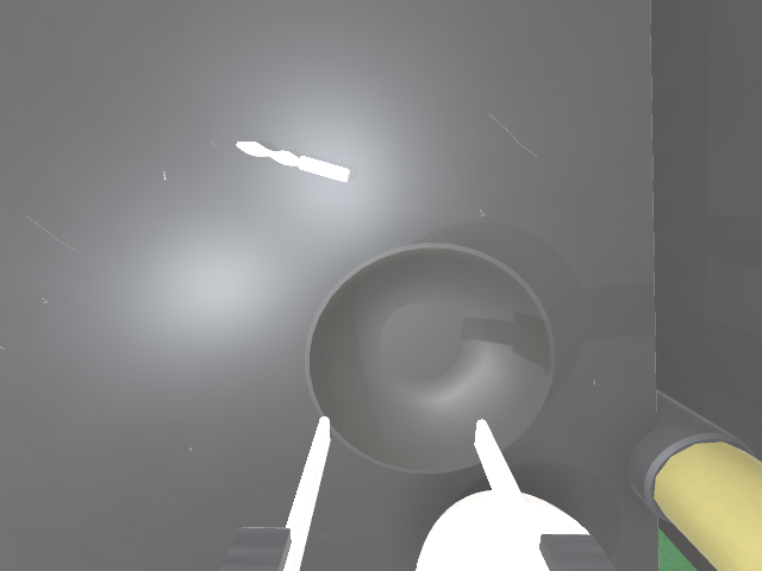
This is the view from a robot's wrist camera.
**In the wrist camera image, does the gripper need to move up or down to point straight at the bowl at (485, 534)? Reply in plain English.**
Go down to aim at the bowl at (485, 534).

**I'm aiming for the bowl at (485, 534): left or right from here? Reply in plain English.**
Easy: right.

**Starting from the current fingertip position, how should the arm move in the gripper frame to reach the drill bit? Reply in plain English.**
Roughly 0.071 m left, 0.136 m up and 0.100 m forward.

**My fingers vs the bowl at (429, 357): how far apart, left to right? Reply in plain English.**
I'd say 0.028 m right.

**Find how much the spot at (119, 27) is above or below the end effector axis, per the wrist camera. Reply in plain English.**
0.222 m up in the tool frame.

